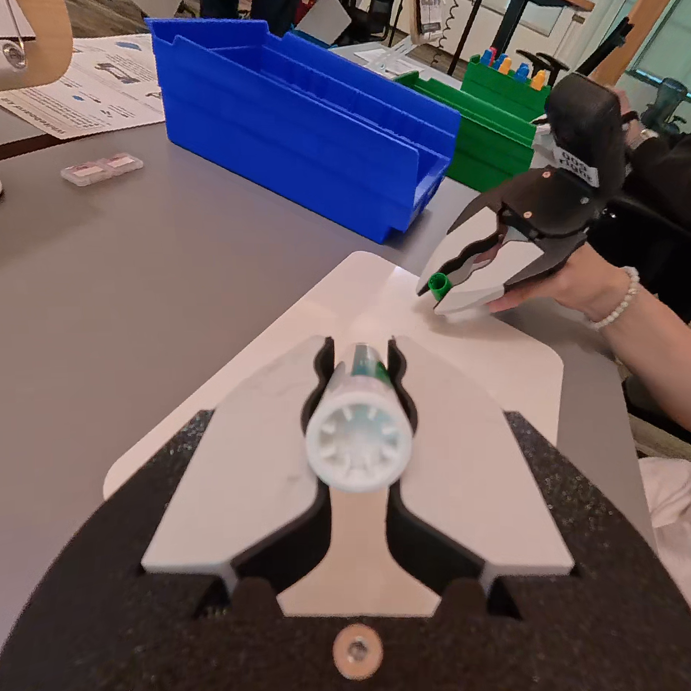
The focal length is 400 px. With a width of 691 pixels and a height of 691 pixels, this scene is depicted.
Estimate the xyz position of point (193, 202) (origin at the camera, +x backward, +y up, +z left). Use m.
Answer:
(-0.399, 0.133, 0.141)

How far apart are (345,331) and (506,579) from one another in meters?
0.271

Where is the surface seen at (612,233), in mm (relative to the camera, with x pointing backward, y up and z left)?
(-953, 260, -637)

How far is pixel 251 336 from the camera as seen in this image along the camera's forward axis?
29.4 centimetres

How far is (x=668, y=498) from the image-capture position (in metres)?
0.365

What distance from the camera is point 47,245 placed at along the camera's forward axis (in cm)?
30.5

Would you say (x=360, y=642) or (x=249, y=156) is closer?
(x=360, y=642)

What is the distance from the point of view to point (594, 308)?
378mm

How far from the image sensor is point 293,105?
385mm

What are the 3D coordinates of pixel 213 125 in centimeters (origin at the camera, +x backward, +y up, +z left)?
(-43.3, 22.0, 13.1)

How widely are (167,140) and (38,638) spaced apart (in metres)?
0.520

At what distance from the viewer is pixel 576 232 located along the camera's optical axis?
0.312 m

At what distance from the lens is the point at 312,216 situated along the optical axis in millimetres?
444

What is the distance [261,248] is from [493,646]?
1.193 ft

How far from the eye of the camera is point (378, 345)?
1.062ft

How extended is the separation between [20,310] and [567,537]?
0.310m

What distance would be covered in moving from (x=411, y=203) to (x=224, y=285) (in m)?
0.196

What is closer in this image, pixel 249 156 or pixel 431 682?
pixel 431 682

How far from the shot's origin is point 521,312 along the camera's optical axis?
0.425 meters

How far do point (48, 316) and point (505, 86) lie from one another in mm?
1511
